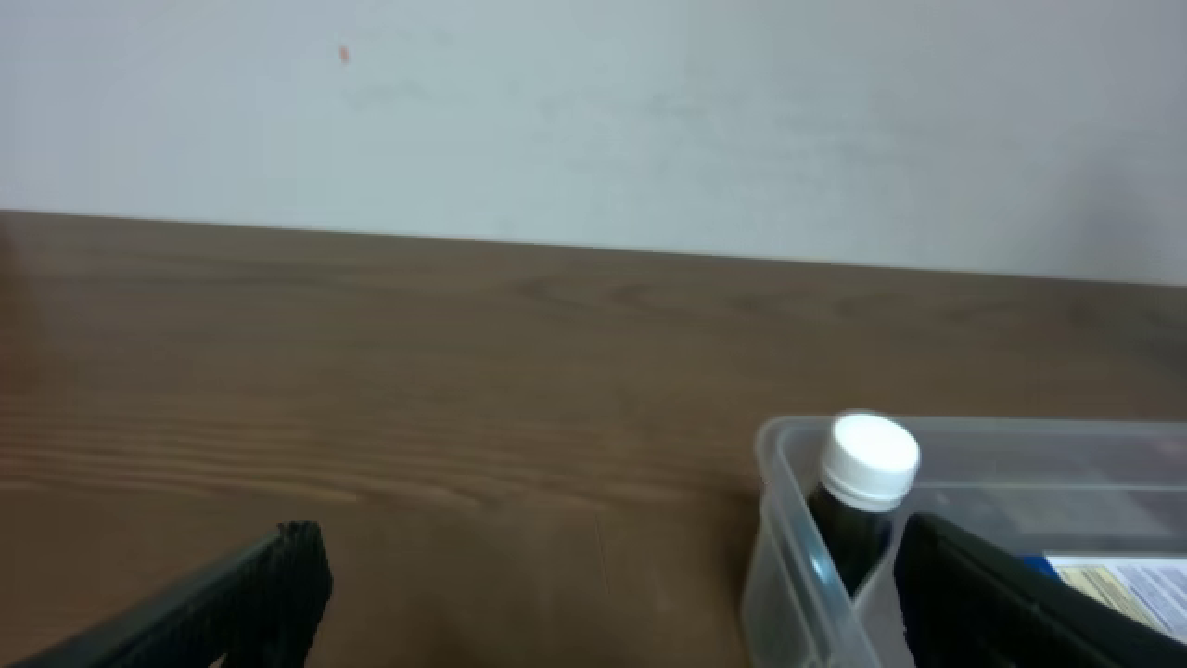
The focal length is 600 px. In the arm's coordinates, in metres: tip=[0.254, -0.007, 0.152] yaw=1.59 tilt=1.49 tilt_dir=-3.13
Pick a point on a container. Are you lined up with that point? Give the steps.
Container: at (794, 546)
Going straight down, the gripper lands: below the image
Gap right in the image ≈ 0.069 m
Gap up in the image ≈ 0.065 m
Image right, in the arm's axes = (cos(yaw), sin(yaw)) = (cos(1.59), sin(1.59)) = (-0.019, 1.000)
Image up, in the arm's axes = (-sin(yaw), cos(yaw)) = (-1.000, -0.019)
Move = gap right * image right + gap up * image up = 0.069 * (-0.019, 1.000) + 0.065 * (-1.000, -0.019) = (-0.066, 0.068) m
Goal = tip + move = (0.254, -0.007) + (-0.066, 0.068) = (0.188, 0.061) m
Distance to move = sqrt((-0.066)^2 + 0.068^2) = 0.095 m
Lined up (within 0.02 m)? 0.095 >= 0.02, so no
